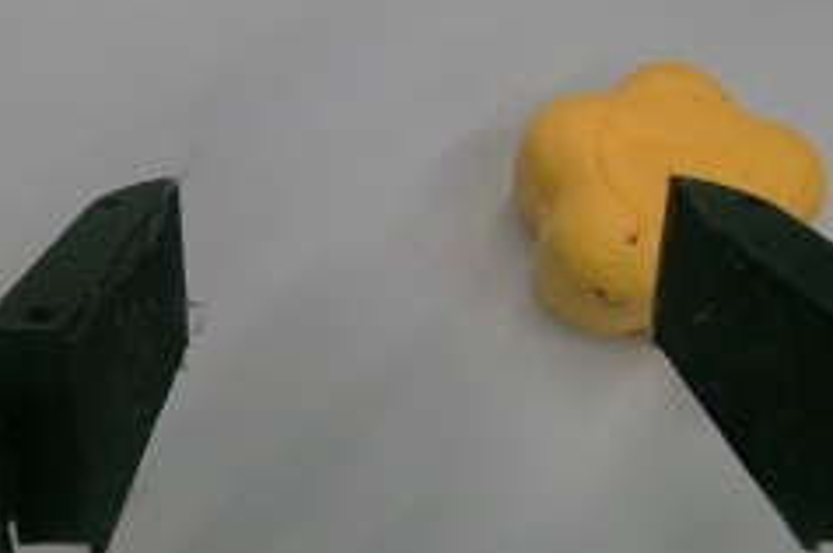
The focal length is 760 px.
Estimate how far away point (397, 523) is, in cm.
15.1
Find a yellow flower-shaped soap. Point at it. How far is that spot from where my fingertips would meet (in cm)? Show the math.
Where the fingertips would meet: pixel (408, 236), depth ≈ 11.4 cm
Yellow flower-shaped soap: pixel (607, 141), depth ≈ 15.9 cm
Ahead = object depth - fingertip depth = 15.9 - 11.4 = 4.5 cm
Right of the fingertips ≈ 4.6 cm
Down from the fingertips ≈ -1.7 cm
Distance = sqrt(ahead^2 + right^2 + down^2) = sqrt(4.5^2 + 4.6^2 + (-1.7)^2) = 6.7 cm
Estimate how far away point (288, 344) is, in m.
0.172
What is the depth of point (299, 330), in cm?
17.3
